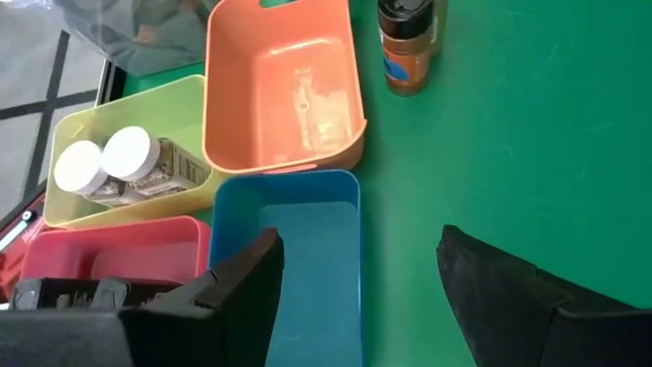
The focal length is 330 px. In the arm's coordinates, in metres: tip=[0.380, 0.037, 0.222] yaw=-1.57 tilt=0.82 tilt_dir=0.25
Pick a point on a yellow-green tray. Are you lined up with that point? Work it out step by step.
Yellow-green tray: pixel (71, 134)
Spot straight below the gripper: (402, 306)
Offset right in the picture ≈ -0.343 m
Offset up in the picture ≈ 0.183 m
Picture right, in the arm's axes = (cos(yaw), sin(yaw)) = (cos(-1.57), sin(-1.57)) = (0.001, -1.000)
Picture up, in the arm's axes = (-sin(yaw), cos(yaw)) = (1.000, 0.001)
Move = offset right · picture right + offset up · picture up = -0.343 · (0.001, -1.000) + 0.183 · (1.000, 0.001) = (0.183, 0.343) m
New position = tip + move = (0.380, 0.037) + (0.183, 0.343) = (0.563, 0.380) m
Length of the move = √(0.183² + 0.343²) = 0.389 m
Lined up (within 0.02 m)? 0.389 ≥ 0.02, so no
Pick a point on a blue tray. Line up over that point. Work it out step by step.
Blue tray: pixel (296, 256)
Spot straight below the gripper: (402, 306)
Offset right in the picture ≈ -0.099 m
Offset up in the picture ≈ 0.049 m
Picture right, in the arm's axes = (cos(yaw), sin(yaw)) = (cos(-1.57), sin(-1.57)) = (0.001, -1.000)
Picture up, in the arm's axes = (-sin(yaw), cos(yaw)) = (1.000, 0.001)
Move = offset right · picture right + offset up · picture up = -0.099 · (0.001, -1.000) + 0.049 · (1.000, 0.001) = (0.049, 0.099) m
New position = tip + move = (0.380, 0.037) + (0.049, 0.099) = (0.429, 0.136) m
Length of the move = √(0.049² + 0.099²) = 0.110 m
Lined up to begin with (within 0.02 m)? 0.110 ≥ 0.02, so no
